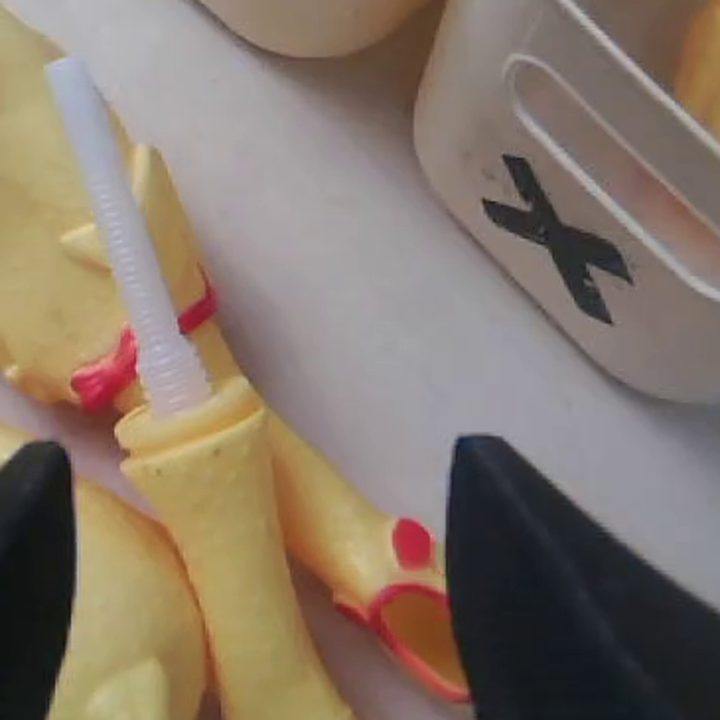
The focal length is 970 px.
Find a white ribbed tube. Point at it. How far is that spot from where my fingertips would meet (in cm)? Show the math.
Where the fingertips would meet: pixel (256, 506), depth ≈ 12.0 cm
White ribbed tube: pixel (170, 367), depth ≈ 25.2 cm
Forward = object depth − fingertip depth = 25.2 − 12.0 = 13.2 cm
Right of the fingertips ≈ -2.3 cm
Down from the fingertips ≈ -0.1 cm
Total distance = √(forward² + right² + down²) = √(13.2² + (-2.3)² + (-0.1)²) = 13.4 cm
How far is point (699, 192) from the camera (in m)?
0.214
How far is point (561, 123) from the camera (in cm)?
24.9
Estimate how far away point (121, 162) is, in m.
0.255
